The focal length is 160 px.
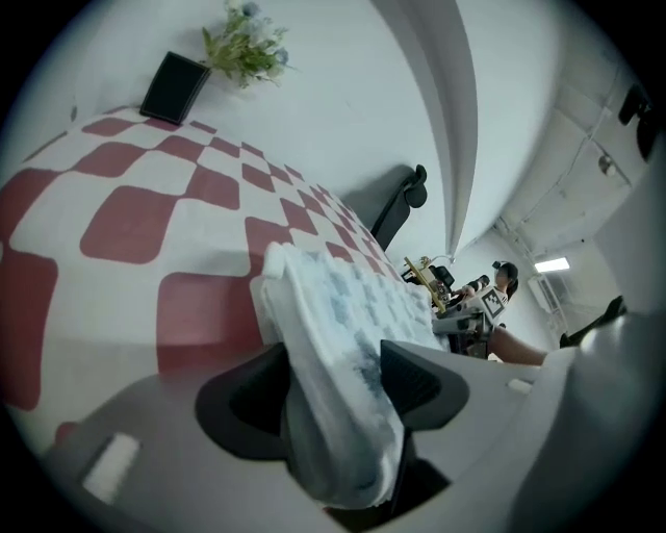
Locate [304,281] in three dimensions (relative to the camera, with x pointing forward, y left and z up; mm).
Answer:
(101, 18, -10)

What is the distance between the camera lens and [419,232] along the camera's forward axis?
1530 millimetres

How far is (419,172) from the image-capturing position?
657mm

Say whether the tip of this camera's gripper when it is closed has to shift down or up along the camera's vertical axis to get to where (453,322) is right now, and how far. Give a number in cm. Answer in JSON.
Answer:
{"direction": "down", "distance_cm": 5.5}

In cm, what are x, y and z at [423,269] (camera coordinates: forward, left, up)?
(142.1, -89.8, -3.1)

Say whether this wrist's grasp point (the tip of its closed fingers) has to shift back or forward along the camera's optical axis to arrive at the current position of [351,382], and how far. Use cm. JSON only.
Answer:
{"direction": "back", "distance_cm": 3.9}

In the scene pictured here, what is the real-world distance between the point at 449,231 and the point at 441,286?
1202 millimetres

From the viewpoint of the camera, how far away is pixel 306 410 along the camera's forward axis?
0.070 meters

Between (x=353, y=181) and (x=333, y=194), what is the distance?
132mm

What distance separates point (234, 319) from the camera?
0.096 metres

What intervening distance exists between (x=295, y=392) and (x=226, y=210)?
181mm

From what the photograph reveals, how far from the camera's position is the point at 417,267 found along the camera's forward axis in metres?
1.441

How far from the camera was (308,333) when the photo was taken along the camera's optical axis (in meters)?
0.080

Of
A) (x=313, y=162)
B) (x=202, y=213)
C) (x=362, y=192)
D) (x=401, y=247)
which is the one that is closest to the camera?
(x=202, y=213)

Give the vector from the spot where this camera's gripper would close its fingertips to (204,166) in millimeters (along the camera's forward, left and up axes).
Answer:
(52, 186, 194)

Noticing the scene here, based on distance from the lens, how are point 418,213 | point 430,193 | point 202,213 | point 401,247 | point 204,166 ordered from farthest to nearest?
point 401,247 > point 418,213 > point 430,193 > point 204,166 > point 202,213

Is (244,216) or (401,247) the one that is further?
(401,247)

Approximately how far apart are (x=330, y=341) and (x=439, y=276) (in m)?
2.602

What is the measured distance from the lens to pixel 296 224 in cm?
24.0

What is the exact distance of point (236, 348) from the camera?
8.5 cm

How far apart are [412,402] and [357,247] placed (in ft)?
1.151

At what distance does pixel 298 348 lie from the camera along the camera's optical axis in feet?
0.258

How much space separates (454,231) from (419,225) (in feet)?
3.994

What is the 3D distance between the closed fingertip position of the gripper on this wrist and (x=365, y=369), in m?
0.029

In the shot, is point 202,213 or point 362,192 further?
point 362,192

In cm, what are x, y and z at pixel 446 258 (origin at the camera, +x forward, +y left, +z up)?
(359.5, -303.0, 19.3)

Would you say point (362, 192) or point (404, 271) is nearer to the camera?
point (362, 192)
